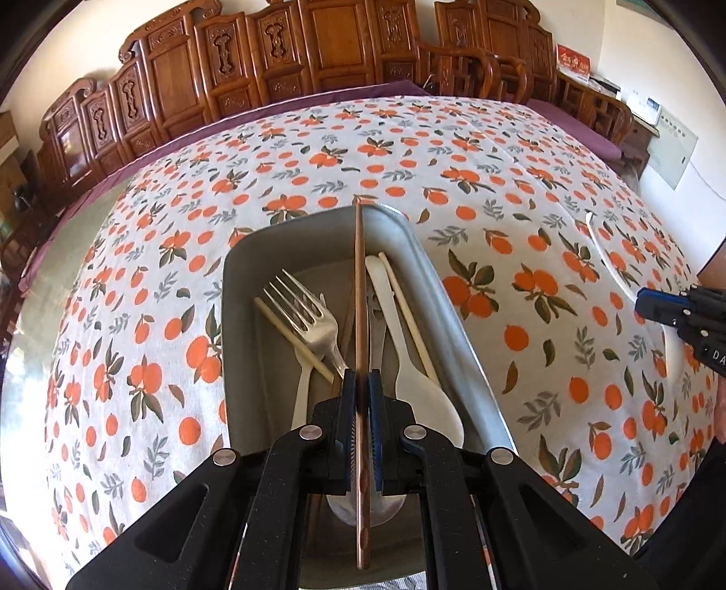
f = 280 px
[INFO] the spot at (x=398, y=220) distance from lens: 7.0 inches
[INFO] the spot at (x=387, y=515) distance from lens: 4.2 inches
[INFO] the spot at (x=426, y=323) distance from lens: 7.3 inches
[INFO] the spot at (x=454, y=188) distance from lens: 11.0 inches
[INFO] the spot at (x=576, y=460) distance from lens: 5.1 inches
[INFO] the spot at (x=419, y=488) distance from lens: 2.5 inches
